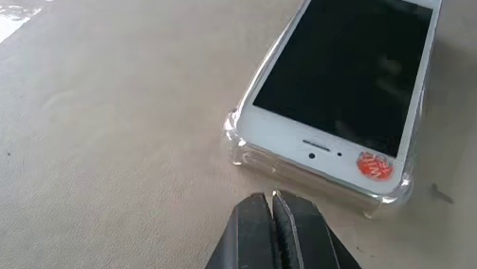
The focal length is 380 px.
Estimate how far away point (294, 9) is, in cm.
17.8
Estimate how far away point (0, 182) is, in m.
0.12
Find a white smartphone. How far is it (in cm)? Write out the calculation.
Pixel: (331, 105)
Opposite edges: (269, 51), (421, 96)
Span in pixels = √((421 − 269)² + (96 − 51)²) = 159 px
True span ≈ 5.8 cm
Depth = focal length × true span ÷ span in pixels = 380 × 5.8 ÷ 159 = 13.9 cm
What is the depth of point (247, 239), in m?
0.08
